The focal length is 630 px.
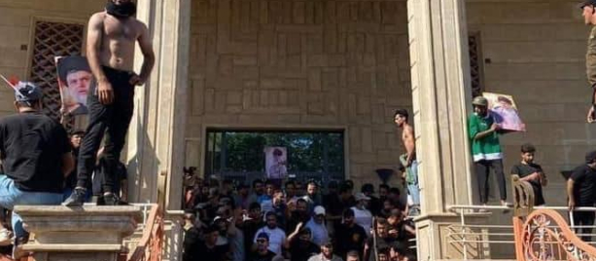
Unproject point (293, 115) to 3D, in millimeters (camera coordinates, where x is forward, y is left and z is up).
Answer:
(13380, 103, 318)

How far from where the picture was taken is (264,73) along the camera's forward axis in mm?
13462

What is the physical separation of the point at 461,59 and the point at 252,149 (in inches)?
227

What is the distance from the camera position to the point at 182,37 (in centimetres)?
868

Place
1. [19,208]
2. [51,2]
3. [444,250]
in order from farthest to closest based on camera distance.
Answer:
[51,2]
[444,250]
[19,208]

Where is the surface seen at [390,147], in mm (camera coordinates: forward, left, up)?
(13266, -1939, -358)

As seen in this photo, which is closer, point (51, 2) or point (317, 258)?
point (317, 258)

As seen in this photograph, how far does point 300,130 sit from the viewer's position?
13392 mm

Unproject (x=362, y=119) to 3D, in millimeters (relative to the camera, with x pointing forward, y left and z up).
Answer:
(13391, -1359, 236)

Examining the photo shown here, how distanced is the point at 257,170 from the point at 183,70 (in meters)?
5.14

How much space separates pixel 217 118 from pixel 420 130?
555cm

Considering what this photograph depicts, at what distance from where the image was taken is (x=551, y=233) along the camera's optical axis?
4.85 metres

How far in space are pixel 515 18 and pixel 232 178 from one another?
706cm

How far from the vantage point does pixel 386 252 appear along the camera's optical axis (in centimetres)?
882

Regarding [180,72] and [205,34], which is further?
[205,34]

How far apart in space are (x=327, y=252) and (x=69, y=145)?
4.34 meters

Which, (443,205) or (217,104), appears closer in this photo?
(443,205)

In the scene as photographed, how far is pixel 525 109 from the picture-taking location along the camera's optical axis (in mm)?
13386

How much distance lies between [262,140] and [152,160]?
555 centimetres

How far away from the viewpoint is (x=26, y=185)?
14.2 feet

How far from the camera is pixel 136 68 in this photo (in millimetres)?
8335

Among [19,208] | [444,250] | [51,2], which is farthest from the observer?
[51,2]

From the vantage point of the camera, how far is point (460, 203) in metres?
8.39
